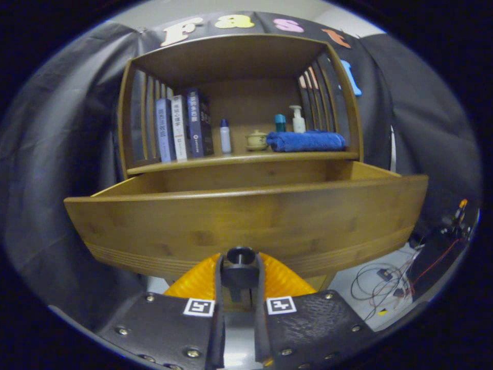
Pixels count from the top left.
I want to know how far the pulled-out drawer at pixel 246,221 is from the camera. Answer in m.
0.138 m
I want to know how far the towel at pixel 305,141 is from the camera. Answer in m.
0.357 m
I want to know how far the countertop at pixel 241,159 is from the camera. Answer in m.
0.318 m
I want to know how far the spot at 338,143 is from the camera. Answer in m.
0.354 m
